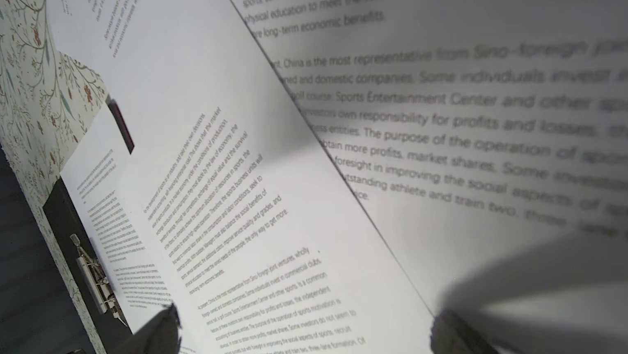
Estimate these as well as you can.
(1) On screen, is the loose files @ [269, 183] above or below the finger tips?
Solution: Above
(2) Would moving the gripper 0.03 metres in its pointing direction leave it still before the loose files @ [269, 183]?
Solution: Yes
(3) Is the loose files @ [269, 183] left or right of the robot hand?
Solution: Left
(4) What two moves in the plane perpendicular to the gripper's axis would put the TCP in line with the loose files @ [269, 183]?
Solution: 0.017 metres left; 0.023 metres up
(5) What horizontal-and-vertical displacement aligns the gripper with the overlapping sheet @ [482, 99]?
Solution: 0.047 metres right; 0.070 metres up
